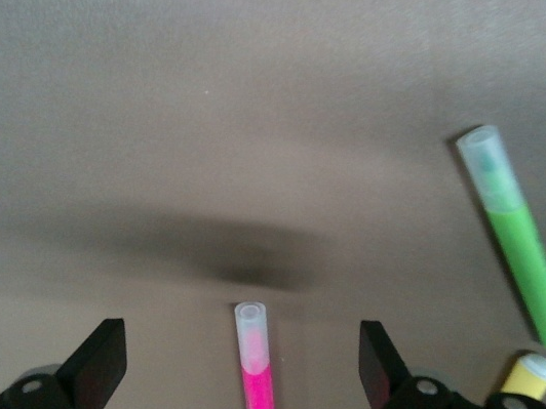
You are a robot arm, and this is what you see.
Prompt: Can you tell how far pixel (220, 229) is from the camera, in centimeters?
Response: It's about 18.6 centimeters away.

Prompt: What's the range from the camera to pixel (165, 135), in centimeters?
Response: Roughly 16.8 centimeters from the viewpoint.

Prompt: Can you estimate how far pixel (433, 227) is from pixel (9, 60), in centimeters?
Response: About 19.4 centimeters apart.

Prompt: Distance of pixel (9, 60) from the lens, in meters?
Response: It's 0.157 meters away.

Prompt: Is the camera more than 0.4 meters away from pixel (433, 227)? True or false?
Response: False

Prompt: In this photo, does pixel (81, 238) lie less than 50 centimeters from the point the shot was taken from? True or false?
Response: True

